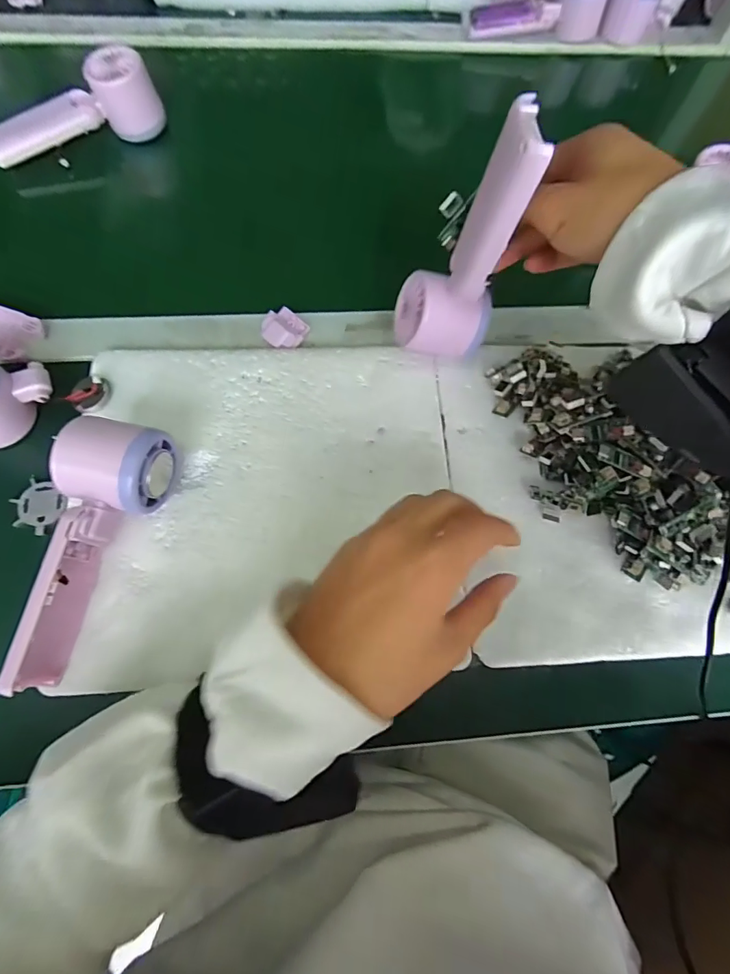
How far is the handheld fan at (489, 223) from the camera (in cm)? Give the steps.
Opposite edges: (529, 92), (429, 355)
Actual size ≈ 18.2 cm
Size in the image = sqrt((529 - 429)^2 + (355 - 92)^2) = 281 px
Focal length ≈ 460 px
Distance = focal length * actual size / size in the image = 460 * 18.2 / 281 = 29.8 cm
